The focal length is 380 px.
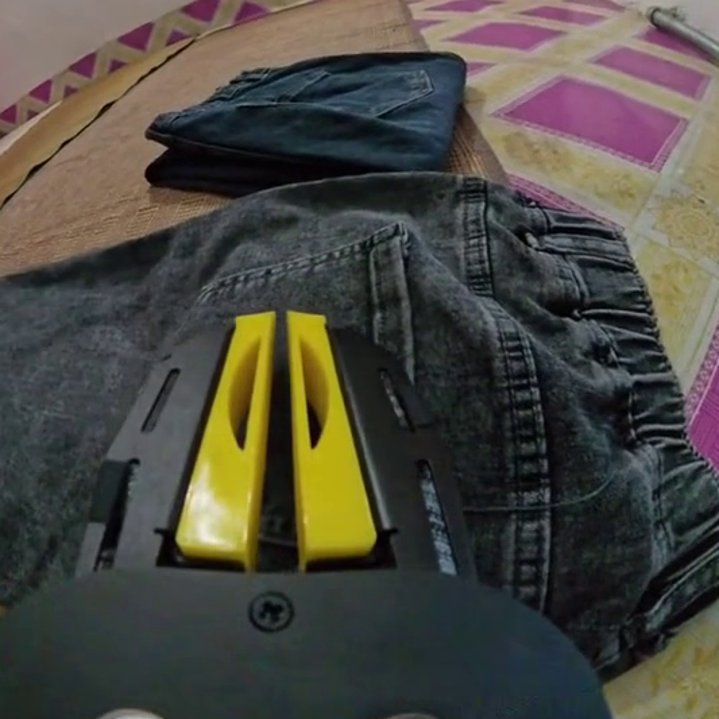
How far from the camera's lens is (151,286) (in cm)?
31.3

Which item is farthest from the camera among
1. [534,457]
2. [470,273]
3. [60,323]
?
[60,323]

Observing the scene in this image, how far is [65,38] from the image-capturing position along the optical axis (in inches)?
48.65

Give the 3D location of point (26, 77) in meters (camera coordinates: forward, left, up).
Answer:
(1.367, 2.035, 1.771)

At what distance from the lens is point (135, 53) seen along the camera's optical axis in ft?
4.602

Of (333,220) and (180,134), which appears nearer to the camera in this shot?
(333,220)

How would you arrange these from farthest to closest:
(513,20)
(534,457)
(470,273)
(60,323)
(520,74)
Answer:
(513,20)
(520,74)
(60,323)
(470,273)
(534,457)

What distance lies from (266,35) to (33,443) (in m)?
1.302

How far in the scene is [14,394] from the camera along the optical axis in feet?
0.886

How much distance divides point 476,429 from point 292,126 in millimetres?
318

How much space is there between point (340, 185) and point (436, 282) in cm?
12.4

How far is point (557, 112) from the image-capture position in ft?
1.237

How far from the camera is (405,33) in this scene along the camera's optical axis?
65.9 centimetres

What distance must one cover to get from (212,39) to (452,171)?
61.31 inches

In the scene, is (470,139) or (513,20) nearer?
(470,139)

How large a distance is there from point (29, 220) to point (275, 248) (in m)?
0.625

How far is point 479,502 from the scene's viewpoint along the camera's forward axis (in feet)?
0.518

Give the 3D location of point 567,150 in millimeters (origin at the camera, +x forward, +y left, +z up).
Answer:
(333, -223, 202)

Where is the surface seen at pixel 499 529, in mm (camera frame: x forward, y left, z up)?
(152, -61, -71)

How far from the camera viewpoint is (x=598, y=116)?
36.3cm

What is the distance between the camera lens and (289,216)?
27.2cm

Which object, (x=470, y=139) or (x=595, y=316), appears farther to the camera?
(x=470, y=139)
